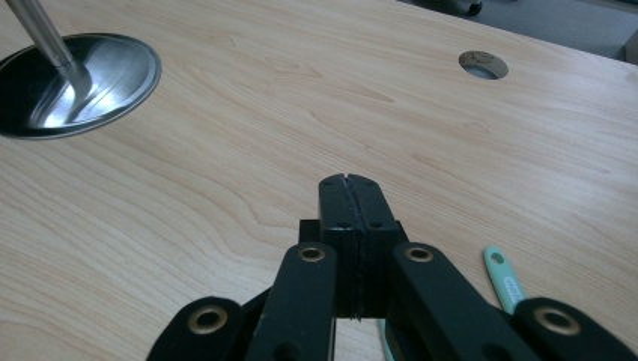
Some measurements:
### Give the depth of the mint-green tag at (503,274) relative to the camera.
approximately 7.5 inches

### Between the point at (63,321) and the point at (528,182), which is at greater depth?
the point at (528,182)

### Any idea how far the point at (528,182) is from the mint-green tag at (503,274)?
approximately 3.5 inches

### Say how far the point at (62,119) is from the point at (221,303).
approximately 10.8 inches

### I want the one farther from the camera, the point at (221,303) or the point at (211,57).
the point at (211,57)

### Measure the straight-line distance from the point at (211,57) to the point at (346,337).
approximately 11.0 inches

